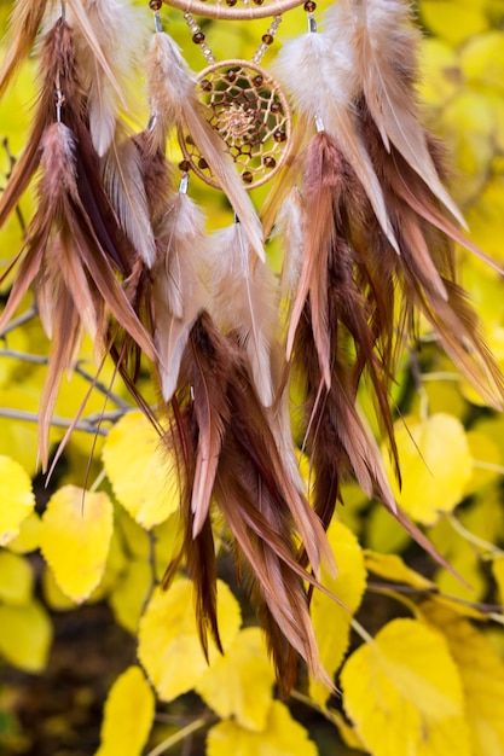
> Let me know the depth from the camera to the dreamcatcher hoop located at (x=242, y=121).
18.0 inches
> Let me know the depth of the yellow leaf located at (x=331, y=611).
22.3 inches
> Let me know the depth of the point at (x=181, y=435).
17.8 inches
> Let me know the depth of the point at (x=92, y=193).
17.2 inches
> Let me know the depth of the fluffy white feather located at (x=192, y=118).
17.0 inches
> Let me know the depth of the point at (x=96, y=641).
23.2 inches
